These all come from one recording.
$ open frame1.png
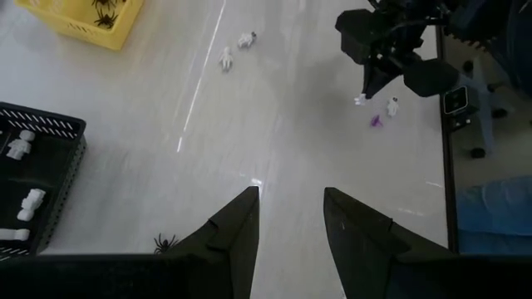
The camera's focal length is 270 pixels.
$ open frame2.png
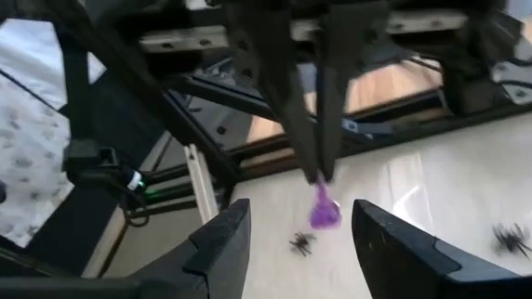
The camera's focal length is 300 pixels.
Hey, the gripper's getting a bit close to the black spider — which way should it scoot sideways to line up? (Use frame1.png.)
left
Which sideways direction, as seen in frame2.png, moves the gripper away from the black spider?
left
